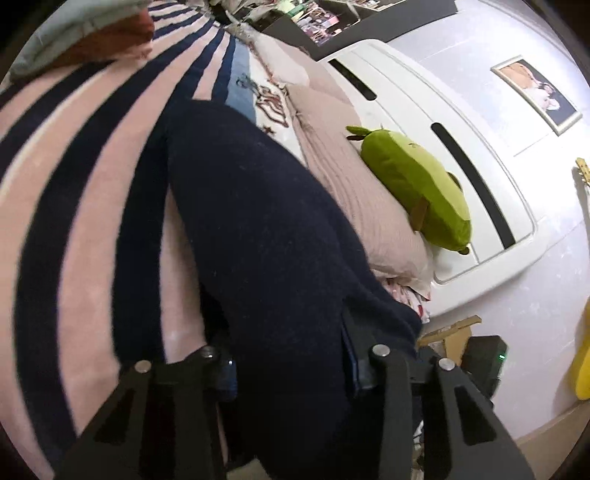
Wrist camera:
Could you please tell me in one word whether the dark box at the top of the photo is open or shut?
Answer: Open.
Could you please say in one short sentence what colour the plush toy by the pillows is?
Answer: The plush toy is green.
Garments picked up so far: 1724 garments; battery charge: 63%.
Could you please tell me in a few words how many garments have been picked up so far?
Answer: 1724 garments so far.
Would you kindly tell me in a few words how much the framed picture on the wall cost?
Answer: Sorry, the photo can't show that.
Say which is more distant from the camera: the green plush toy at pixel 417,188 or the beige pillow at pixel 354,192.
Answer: the green plush toy
